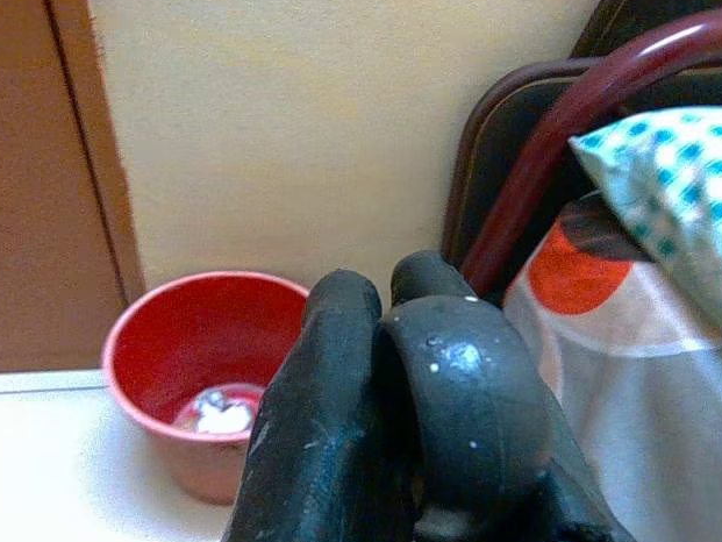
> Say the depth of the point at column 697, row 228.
It's 37.9 cm away.
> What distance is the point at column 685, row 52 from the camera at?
The point at column 685, row 52 sits about 42.6 cm away.
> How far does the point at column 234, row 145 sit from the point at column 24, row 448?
~58.1 cm
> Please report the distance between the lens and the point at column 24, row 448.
Somewhere near 72.3 cm.
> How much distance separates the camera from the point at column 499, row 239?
The depth is 55.4 cm.
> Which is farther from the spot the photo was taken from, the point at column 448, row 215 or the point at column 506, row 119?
The point at column 448, row 215, it's more distant.
